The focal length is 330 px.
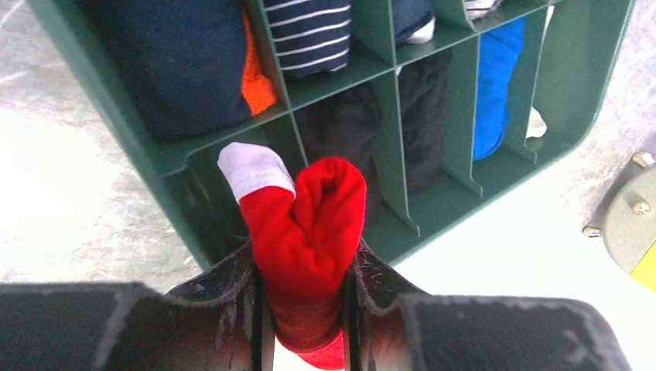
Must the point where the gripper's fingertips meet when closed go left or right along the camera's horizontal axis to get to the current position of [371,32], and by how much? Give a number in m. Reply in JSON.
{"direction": "right", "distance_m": 0.029}

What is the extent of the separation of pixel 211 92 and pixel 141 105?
26 mm

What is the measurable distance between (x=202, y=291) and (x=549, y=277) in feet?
2.546

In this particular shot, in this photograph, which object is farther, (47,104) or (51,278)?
(51,278)

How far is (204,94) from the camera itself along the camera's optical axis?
133 millimetres

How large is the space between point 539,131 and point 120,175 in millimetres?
315

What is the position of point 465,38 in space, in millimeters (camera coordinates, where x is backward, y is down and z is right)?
(-187, -84, 78)

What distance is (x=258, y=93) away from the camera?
0.148 m

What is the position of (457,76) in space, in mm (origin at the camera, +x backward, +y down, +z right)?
(-211, -71, 83)

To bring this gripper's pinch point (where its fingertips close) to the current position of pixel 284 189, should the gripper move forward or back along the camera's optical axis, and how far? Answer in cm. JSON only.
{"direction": "back", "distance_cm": 4.0}

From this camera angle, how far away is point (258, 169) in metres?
0.114

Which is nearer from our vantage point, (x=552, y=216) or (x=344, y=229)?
(x=344, y=229)

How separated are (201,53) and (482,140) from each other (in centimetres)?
19.9

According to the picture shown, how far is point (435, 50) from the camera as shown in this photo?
181 mm

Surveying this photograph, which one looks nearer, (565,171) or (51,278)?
(51,278)

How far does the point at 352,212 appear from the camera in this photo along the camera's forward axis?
0.349ft

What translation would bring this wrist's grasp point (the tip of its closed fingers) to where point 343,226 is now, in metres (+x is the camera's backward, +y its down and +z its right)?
(0.046, -0.005, 0.011)

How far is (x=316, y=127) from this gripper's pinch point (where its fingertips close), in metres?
0.059

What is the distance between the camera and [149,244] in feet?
0.722

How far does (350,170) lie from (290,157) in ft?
0.214

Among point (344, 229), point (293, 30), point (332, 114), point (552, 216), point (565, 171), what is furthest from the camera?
point (552, 216)

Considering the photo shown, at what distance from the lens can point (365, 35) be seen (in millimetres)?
172

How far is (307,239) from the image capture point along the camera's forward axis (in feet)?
0.333

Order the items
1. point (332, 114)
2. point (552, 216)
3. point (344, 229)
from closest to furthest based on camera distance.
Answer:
point (344, 229)
point (332, 114)
point (552, 216)

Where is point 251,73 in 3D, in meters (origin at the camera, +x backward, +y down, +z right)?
(-0.145, -0.050, -0.033)

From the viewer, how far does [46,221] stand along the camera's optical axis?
0.184 metres

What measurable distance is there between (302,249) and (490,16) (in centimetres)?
19.4
